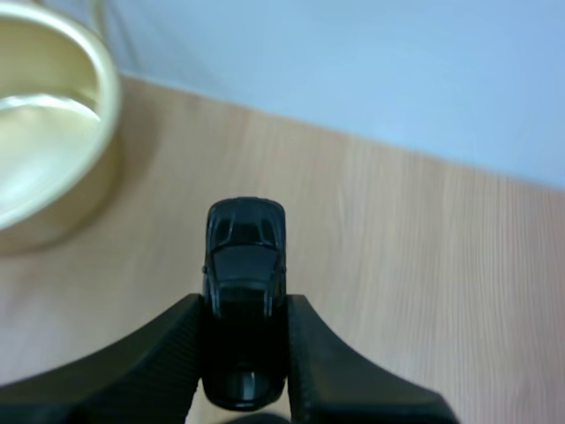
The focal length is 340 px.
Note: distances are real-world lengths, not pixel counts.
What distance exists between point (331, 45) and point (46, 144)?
0.207 m

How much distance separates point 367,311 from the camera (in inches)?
8.46

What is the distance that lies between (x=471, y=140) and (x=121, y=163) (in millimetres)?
255

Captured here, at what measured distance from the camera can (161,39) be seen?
0.246 m

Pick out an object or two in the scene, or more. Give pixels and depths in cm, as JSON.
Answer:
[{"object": "car", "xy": [244, 256], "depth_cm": 10.5}, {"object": "table", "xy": [398, 256], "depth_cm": 23.1}, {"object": "pot", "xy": [94, 182], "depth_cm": 19.5}]

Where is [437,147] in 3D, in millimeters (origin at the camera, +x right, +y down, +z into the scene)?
(120, -54, 269)

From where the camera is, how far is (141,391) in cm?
6.6

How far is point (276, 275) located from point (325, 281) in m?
0.122

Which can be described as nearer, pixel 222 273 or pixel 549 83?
pixel 222 273

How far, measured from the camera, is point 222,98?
270 millimetres

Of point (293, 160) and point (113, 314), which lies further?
point (293, 160)

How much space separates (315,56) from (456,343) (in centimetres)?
20.5

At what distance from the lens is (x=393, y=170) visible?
0.257 m

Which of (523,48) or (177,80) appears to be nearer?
(523,48)

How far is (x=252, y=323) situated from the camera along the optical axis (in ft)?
0.336

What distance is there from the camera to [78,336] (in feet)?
0.643

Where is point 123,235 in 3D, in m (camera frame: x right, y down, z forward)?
(-0.105, 0.013, 0.221)

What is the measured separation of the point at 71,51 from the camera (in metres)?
0.213
